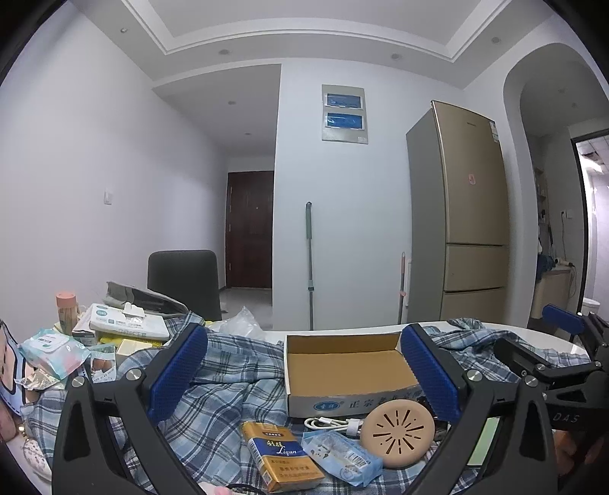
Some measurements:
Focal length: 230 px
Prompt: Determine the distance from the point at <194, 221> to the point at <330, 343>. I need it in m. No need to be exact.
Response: 3.0

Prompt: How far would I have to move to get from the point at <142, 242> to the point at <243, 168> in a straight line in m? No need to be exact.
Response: 2.8

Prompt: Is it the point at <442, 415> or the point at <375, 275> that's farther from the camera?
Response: point at <375, 275>

